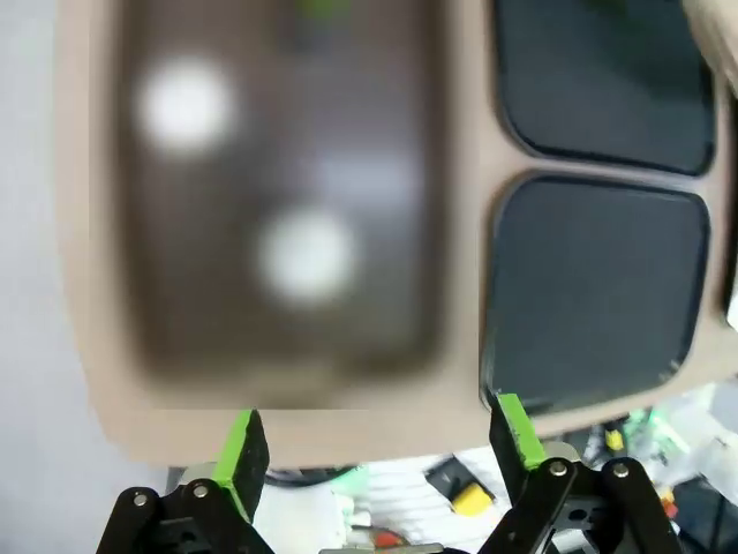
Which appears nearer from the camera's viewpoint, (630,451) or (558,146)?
(558,146)

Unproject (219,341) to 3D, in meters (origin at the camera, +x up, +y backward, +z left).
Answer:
(-0.039, -0.361, 0.144)

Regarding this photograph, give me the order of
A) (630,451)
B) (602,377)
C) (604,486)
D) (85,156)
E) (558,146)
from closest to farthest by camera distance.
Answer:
(604,486) → (85,156) → (558,146) → (602,377) → (630,451)

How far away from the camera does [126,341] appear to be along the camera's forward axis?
1.131ft

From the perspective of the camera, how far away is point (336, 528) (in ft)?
1.715

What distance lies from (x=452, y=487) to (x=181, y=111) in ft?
2.147

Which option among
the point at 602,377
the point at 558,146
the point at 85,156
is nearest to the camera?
the point at 85,156

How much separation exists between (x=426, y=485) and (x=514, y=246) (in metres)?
0.451

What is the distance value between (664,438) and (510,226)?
0.719 m

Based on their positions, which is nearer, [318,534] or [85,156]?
[85,156]

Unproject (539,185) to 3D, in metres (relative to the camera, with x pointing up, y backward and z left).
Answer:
(0.108, -0.369, -0.155)

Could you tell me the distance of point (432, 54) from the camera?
31.5cm

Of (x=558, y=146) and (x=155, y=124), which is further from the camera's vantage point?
(x=558, y=146)

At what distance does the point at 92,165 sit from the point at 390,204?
0.880ft

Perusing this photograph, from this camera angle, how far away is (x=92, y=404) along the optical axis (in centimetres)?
36.1

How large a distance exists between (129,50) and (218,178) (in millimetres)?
145

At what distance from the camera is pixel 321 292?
1.191ft

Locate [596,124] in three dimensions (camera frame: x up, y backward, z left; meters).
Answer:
(0.178, -0.360, -0.224)

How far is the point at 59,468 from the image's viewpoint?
1.245ft

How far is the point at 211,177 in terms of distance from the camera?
0.316 m

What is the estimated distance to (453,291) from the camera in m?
0.387

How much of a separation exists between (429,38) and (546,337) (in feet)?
1.049

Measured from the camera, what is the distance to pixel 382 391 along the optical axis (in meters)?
0.408
